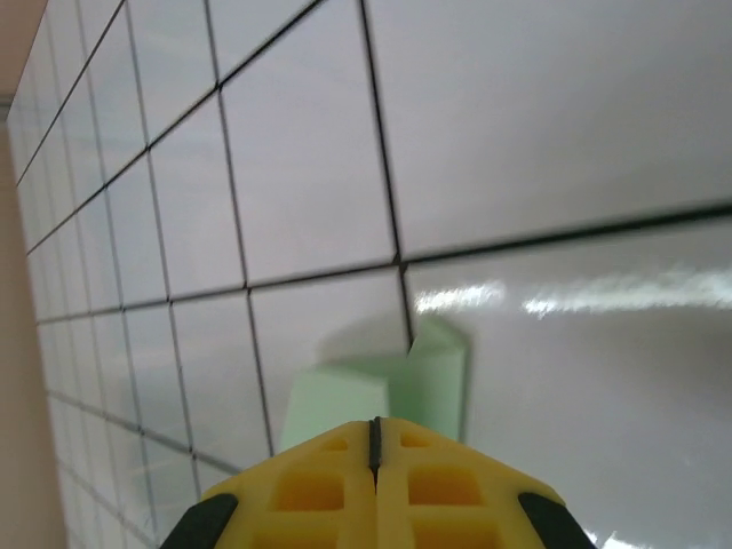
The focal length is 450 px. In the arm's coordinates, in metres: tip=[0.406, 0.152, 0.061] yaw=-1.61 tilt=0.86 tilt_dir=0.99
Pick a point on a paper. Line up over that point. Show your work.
Paper: at (337, 395)
Going straight down, the gripper lands at: (499, 389)
Offset right in the image ≈ -0.063 m
Offset up in the image ≈ -0.012 m
Image right, in the arm's axes = (cos(yaw), sin(yaw)) = (cos(-1.61), sin(-1.61)) = (-0.039, -0.999)
Image up, in the arm's axes = (-sin(yaw), cos(yaw)) = (0.999, -0.039)
Move = offset right × image right + offset up × image up = -0.063 × (-0.039, -0.999) + (-0.012) × (0.999, -0.039) = (-0.010, 0.063) m
New position = tip + move = (0.406, 0.152) + (-0.010, 0.063) = (0.396, 0.215) m
Distance to move = √((-0.010)² + 0.063²) = 0.064 m
Lined up to begin with (within 0.02 m)? 0.064 ≥ 0.02, so no
